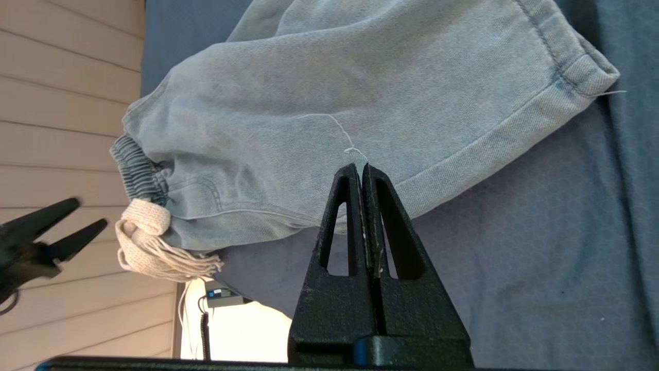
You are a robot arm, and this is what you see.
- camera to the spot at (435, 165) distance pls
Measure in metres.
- It's 0.244 m away.
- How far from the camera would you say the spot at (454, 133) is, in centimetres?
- Somewhere near 24.2 cm.
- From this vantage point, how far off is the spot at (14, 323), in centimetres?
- 99.1 cm.
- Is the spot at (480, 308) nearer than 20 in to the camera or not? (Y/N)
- Y
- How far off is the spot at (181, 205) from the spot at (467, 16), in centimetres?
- Somewhere around 36.2 cm.
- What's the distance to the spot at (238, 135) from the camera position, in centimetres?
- Estimated at 33.9 cm.
